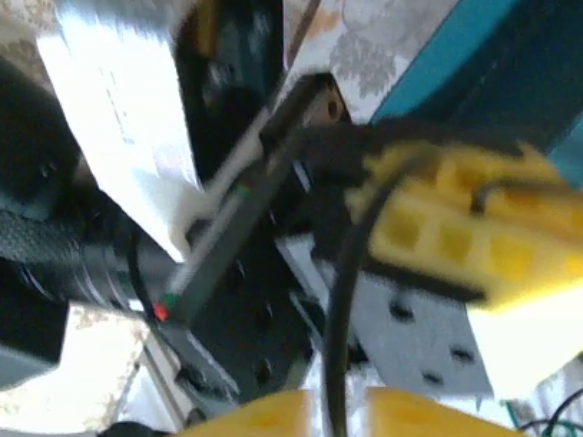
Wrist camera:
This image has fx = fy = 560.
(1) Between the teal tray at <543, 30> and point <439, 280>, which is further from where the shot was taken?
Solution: The teal tray at <543, 30> lies farther out.
